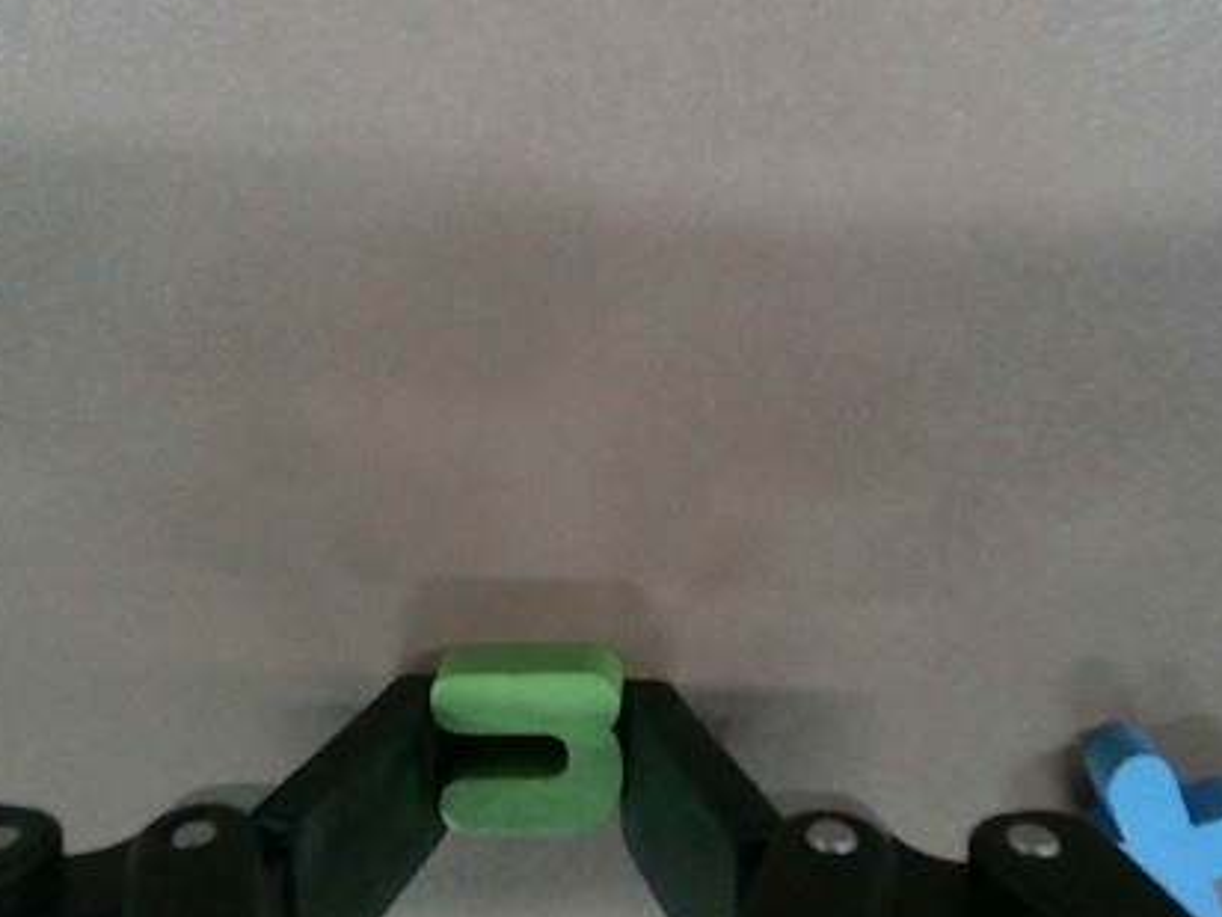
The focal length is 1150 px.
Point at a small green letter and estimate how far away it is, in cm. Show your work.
Location: (541, 761)
Edges: (526, 645), (526, 832)
Apparent size = 832 - 645 = 187 px
True size: about 2.4 cm
Distance = focal length * true size / apparent size = 1150 * 2.4 / 187 = 14.8 cm
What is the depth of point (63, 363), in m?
0.143
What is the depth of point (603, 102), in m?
0.133
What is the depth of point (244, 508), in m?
0.146
